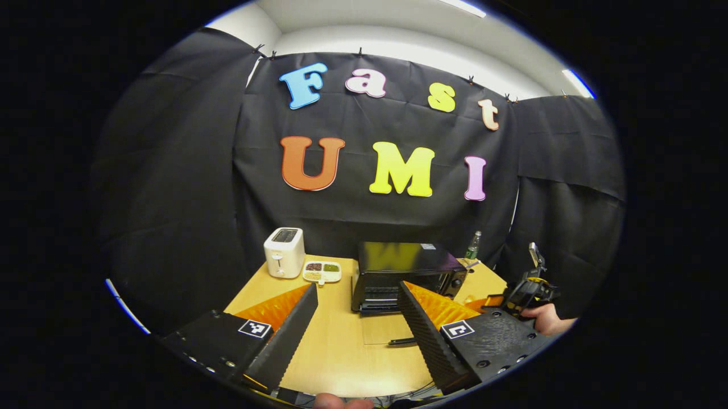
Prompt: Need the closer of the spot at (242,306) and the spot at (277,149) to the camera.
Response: the spot at (242,306)

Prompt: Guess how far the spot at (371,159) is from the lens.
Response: 83.0 centimeters

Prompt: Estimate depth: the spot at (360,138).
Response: 80.9 centimeters

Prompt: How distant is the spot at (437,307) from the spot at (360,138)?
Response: 84.8 centimeters

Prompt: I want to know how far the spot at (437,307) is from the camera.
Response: 9.5 centimeters

